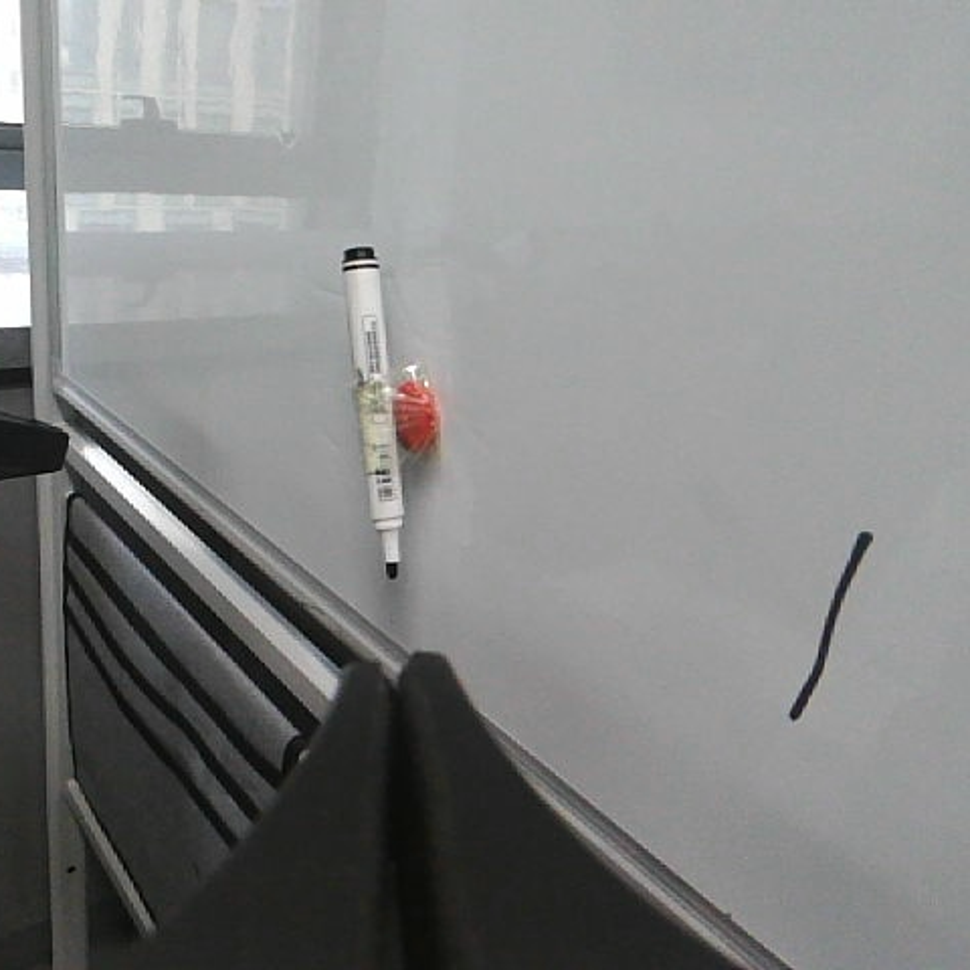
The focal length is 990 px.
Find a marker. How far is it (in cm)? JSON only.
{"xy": [374, 415], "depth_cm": 39.6}
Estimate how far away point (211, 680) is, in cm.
63.6
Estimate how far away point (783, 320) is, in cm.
26.3
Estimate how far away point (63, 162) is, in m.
0.747
